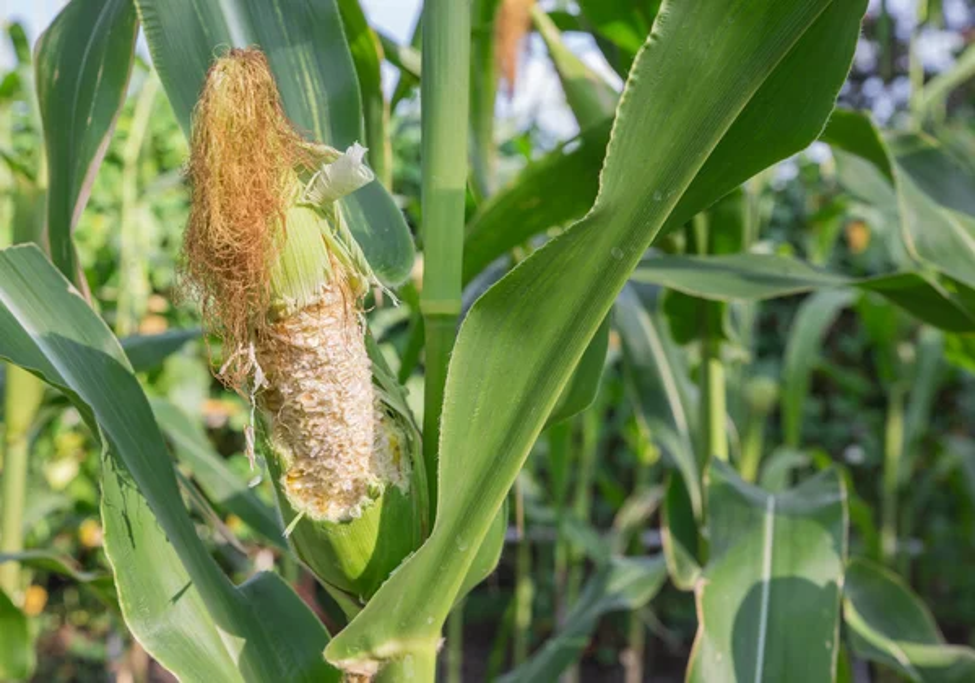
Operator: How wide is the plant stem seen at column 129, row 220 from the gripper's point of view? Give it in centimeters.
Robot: A gripper closing on the plant stem seen at column 129, row 220 needs an opening of about 2.4 cm.
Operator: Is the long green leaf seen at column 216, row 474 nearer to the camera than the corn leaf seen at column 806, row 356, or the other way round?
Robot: The corn leaf seen at column 806, row 356 and the long green leaf seen at column 216, row 474 differ in depth, and the closer of them is the long green leaf.
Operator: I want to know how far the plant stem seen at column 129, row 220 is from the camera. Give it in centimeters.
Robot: Looking through the camera, the plant stem seen at column 129, row 220 is about 119.9 cm away.
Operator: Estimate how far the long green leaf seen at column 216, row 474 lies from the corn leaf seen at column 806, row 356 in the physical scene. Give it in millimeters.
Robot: The estimated distance from the long green leaf seen at column 216, row 474 to the corn leaf seen at column 806, row 356 is 495 mm.
